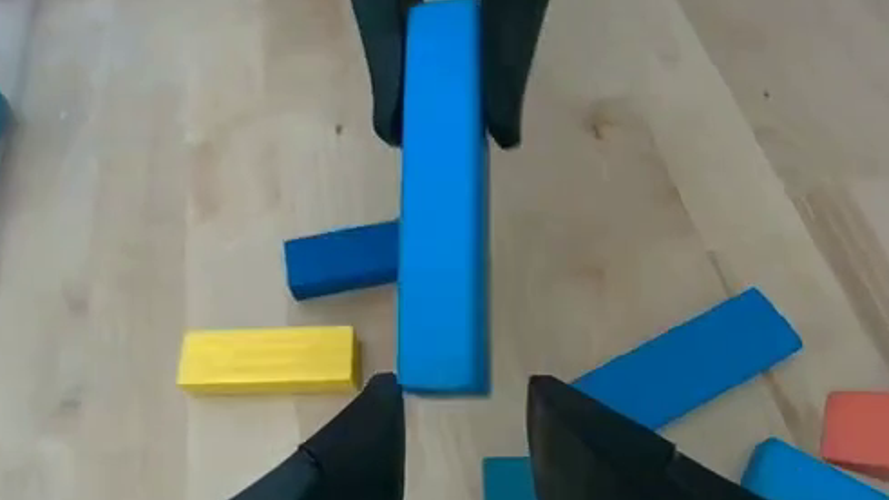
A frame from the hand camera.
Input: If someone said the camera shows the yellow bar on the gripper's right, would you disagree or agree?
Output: disagree
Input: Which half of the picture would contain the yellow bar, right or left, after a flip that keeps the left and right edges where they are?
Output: left
